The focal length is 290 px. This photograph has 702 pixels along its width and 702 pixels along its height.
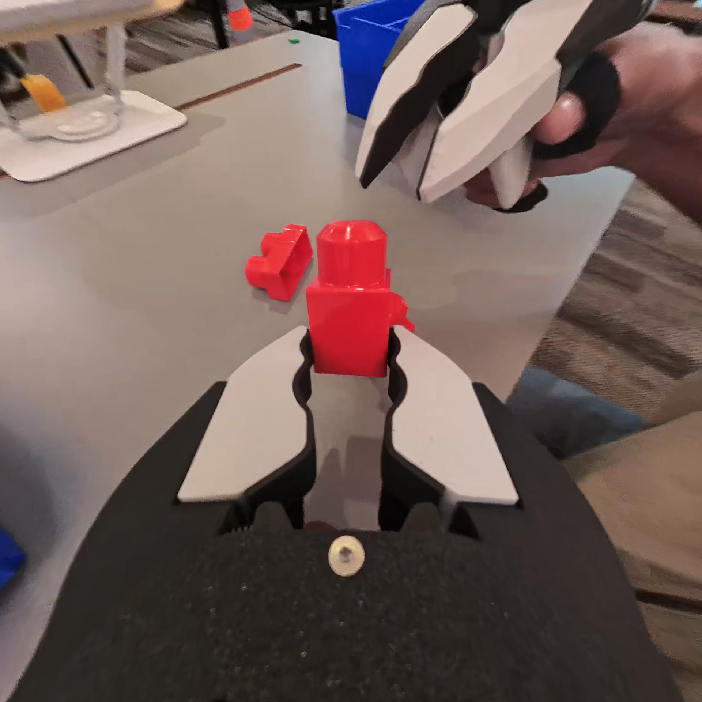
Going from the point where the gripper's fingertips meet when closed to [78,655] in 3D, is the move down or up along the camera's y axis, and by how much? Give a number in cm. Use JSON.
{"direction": "down", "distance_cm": 5.2}

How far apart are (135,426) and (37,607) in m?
0.095

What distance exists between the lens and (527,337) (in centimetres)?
24.1

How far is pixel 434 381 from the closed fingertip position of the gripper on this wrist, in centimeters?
6.0

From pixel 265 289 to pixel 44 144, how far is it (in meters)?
0.415

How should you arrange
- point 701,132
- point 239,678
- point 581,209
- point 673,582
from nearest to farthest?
point 239,678 < point 701,132 < point 673,582 < point 581,209

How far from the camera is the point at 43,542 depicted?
0.165 metres

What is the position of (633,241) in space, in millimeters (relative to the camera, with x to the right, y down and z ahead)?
(1362, -528, 1421)

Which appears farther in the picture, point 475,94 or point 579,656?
point 475,94

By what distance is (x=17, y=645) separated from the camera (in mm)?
144

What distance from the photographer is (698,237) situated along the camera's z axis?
56.46 inches

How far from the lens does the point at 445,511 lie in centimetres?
6.3

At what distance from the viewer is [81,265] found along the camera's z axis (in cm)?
27.8

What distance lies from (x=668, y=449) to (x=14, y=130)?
0.755 meters

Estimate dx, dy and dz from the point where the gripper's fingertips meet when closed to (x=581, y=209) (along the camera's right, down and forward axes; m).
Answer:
(0.259, -0.149, 0.187)

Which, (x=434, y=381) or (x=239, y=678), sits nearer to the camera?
(x=239, y=678)

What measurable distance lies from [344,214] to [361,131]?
0.192 metres

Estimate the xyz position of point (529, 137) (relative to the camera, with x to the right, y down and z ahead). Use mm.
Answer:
(78, -93, 129)

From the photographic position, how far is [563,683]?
37 mm

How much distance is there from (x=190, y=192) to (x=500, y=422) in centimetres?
40.0

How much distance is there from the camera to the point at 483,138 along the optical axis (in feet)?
0.340

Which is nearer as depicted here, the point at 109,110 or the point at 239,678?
the point at 239,678

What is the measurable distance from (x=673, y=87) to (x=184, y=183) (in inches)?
16.36

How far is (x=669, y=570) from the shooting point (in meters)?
0.191

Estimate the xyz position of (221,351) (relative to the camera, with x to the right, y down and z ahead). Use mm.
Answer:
(-102, 1, 231)

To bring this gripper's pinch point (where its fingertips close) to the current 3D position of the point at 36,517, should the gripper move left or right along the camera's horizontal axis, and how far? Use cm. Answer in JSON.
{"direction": "left", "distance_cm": 18.2}

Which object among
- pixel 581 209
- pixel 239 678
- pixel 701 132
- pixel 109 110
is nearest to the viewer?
pixel 239 678
